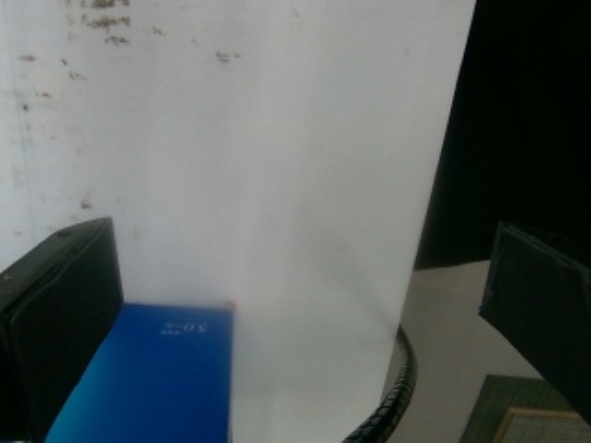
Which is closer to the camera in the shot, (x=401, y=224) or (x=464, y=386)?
(x=401, y=224)

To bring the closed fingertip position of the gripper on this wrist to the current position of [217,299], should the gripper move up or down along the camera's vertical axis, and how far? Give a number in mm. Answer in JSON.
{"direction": "down", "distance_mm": 56}

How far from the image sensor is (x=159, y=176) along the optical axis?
28.0cm

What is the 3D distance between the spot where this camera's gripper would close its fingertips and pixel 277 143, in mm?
181

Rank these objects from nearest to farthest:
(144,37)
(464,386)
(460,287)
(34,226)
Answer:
(144,37)
(34,226)
(460,287)
(464,386)

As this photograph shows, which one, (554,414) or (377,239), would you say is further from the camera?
(554,414)

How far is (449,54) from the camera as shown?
27.9 cm

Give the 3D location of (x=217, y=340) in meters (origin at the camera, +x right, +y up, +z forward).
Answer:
(-0.057, -0.085, 0.283)

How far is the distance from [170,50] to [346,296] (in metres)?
0.226

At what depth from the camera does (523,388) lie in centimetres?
132.3

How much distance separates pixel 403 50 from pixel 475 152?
196mm

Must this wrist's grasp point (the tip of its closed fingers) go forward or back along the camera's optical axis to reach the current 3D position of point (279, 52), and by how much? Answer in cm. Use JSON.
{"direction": "forward", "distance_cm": 14.9}

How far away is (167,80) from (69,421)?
0.210m

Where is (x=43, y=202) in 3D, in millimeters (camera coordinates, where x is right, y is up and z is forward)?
(-183, 14, 275)

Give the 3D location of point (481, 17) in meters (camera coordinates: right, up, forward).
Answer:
(0.183, 0.203, 0.412)

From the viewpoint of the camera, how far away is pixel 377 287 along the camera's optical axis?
0.335m

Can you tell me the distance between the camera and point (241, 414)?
365 mm

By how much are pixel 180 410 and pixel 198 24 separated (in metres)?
0.234

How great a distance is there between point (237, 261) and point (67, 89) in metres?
0.169

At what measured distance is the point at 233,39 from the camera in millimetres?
256

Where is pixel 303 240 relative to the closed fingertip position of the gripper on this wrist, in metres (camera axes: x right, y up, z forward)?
(0.006, -0.007, 0.198)

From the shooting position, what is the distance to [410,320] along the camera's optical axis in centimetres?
119.1

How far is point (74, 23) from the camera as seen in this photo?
240 mm

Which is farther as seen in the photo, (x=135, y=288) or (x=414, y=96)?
(x=135, y=288)

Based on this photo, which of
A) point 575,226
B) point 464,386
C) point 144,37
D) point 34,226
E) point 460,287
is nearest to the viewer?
point 144,37

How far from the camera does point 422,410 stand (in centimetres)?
132.0

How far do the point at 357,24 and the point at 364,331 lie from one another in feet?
0.781
